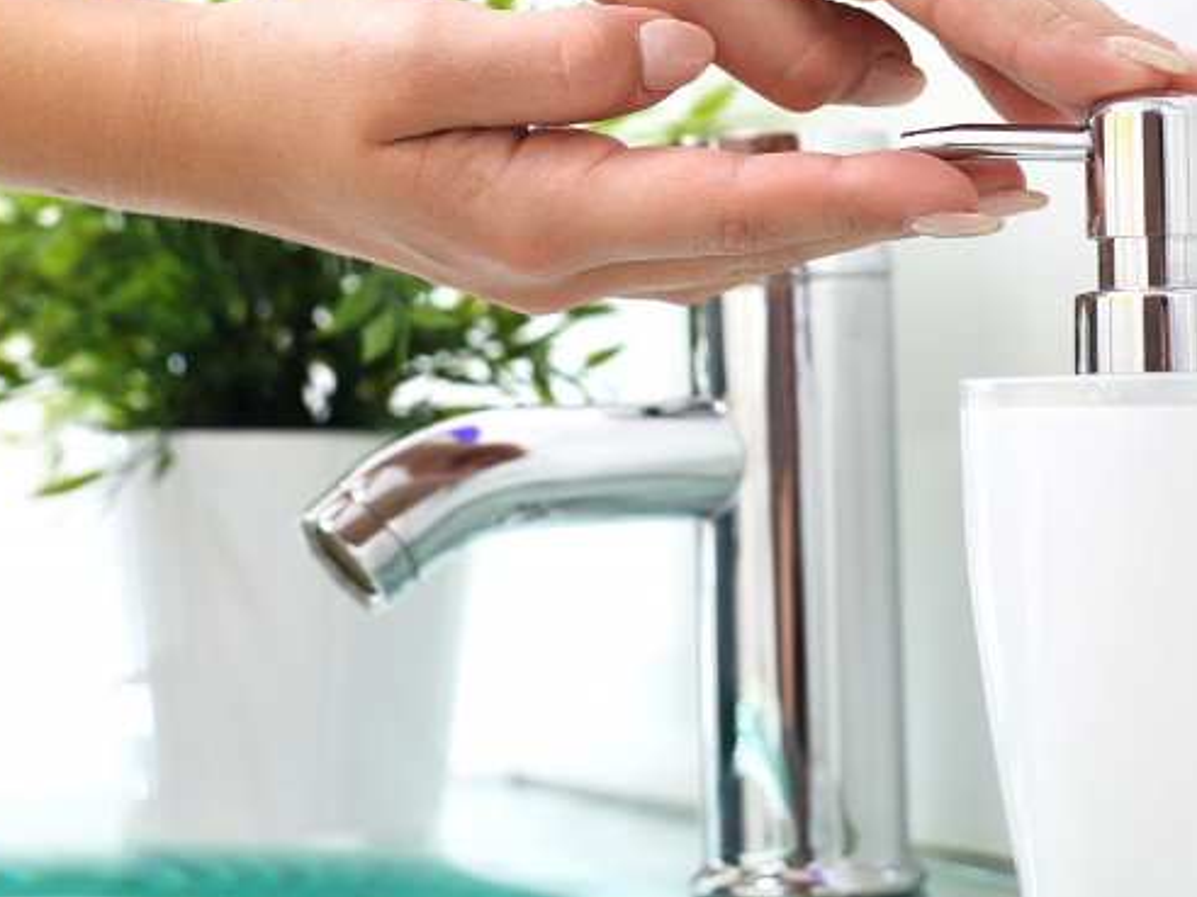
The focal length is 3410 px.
Operator: need width of the white ceramic pot located at [278, 655]
Tell me briefly.
Robot: Best guess: 11 centimetres.
Operator: Which is at a greater distance from the camera, the chrome faucet located at [760, 560] or the pump nozzle located at [1142, 227]? Tell me briefly.
Robot: It's the chrome faucet.
Operator: Calculate the distance from the chrome faucet located at [760, 560] to the potted plant located at [212, 356]. Tell me briefly.
Robot: roughly 16 centimetres
